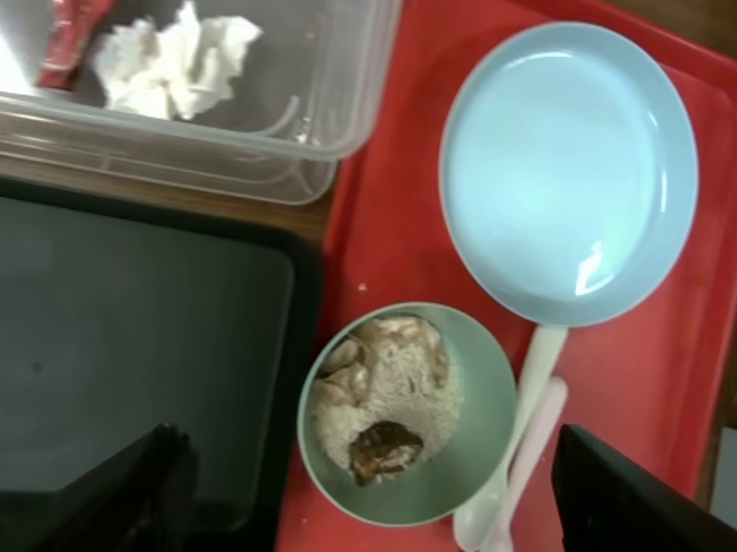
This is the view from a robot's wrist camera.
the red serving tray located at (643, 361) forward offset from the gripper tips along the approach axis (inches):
9
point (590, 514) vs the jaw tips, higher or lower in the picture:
lower
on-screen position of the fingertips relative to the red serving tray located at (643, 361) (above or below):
below
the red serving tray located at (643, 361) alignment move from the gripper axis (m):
0.19 right, then 0.14 down
